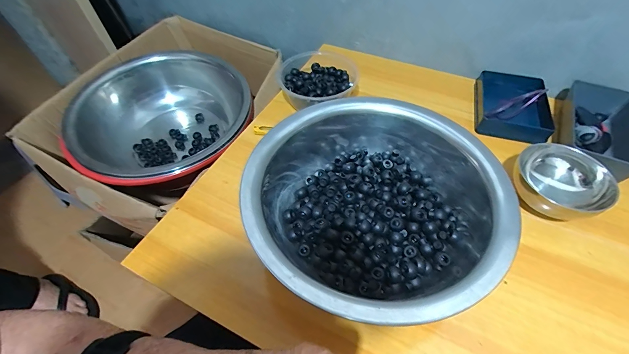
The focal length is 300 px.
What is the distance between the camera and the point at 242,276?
1.216 feet

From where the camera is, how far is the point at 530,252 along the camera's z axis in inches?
15.04

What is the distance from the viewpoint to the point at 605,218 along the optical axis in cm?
40.1

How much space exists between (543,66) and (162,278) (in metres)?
0.692

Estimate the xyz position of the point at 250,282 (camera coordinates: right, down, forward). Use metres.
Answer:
(-0.078, 0.128, 0.370)

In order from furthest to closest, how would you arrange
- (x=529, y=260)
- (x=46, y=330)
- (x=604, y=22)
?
1. (x=604, y=22)
2. (x=529, y=260)
3. (x=46, y=330)

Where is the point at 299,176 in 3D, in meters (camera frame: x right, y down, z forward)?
(-0.021, -0.001, 0.433)

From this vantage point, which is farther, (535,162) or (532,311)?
(535,162)

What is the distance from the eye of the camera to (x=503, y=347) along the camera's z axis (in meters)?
0.319

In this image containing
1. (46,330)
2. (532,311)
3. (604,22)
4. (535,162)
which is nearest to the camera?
(46,330)

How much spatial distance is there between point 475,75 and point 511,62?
6.1 cm

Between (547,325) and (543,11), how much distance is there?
1.540ft

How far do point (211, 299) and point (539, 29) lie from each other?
2.119ft

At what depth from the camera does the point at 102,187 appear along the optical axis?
18.98 inches

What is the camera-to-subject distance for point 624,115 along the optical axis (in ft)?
1.629

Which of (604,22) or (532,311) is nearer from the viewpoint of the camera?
(532,311)

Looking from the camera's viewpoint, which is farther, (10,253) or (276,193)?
(10,253)

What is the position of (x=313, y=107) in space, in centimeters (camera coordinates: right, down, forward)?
(-0.2, -9.5, 41.8)

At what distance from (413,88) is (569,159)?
0.966ft

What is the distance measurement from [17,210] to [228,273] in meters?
1.107

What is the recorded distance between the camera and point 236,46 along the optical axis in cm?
76.3

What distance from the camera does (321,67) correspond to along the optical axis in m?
0.579

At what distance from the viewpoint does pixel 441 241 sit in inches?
14.06
